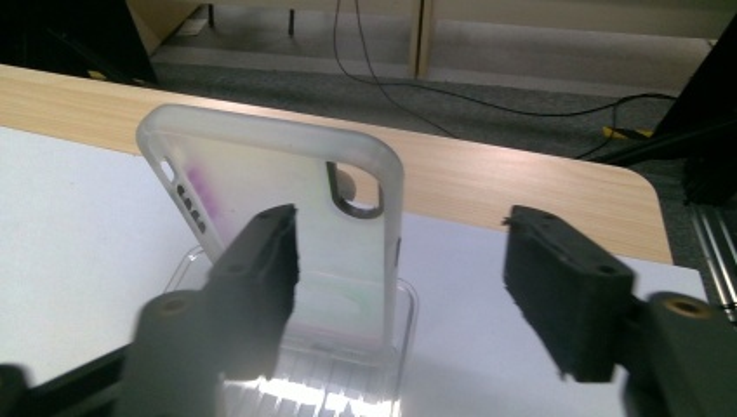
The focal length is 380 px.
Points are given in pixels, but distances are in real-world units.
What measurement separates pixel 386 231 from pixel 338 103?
4.633 feet

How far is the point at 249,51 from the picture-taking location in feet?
5.521

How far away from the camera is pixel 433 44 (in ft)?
5.396

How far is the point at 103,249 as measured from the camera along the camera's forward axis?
24.9 cm

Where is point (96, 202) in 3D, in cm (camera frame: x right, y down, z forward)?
(-19.8, -0.4, 27.4)

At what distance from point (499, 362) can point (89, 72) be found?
65.99 inches

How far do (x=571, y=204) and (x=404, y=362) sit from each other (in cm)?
18.2

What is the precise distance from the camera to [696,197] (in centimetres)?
111.8

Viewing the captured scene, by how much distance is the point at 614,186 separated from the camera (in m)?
0.296

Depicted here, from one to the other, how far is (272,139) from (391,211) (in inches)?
1.33

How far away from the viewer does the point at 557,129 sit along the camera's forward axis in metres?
1.327

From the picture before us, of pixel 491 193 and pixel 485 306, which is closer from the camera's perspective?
pixel 485 306

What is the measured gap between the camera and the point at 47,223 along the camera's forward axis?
10.38 inches

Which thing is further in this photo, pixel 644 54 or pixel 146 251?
pixel 644 54

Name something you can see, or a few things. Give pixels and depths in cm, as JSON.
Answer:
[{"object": "translucent phone case", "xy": [280, 172], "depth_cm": 9.4}]

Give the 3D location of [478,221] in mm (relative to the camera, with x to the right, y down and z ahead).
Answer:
(82, 10, 281)

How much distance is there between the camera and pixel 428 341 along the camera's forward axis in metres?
0.207

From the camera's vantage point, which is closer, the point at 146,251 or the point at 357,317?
the point at 357,317
